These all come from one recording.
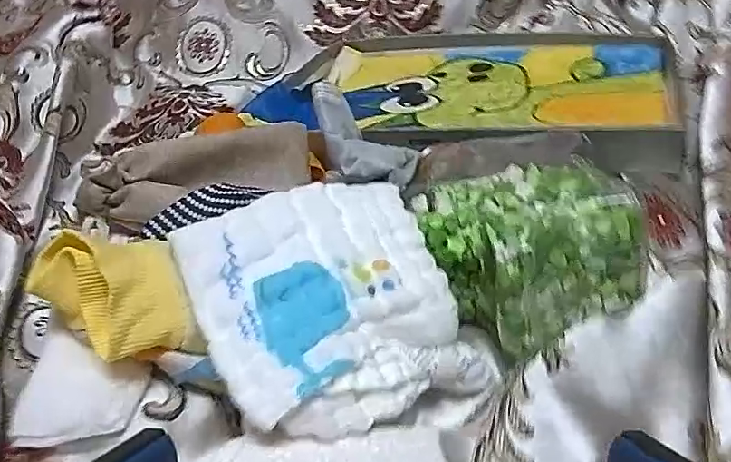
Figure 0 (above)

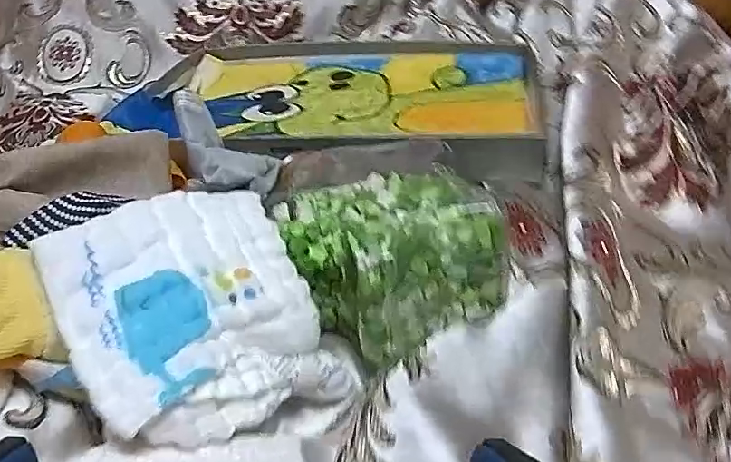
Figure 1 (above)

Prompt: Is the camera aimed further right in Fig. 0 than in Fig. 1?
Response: no

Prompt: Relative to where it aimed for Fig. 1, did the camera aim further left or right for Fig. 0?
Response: left

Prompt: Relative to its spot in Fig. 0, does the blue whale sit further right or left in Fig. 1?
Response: left

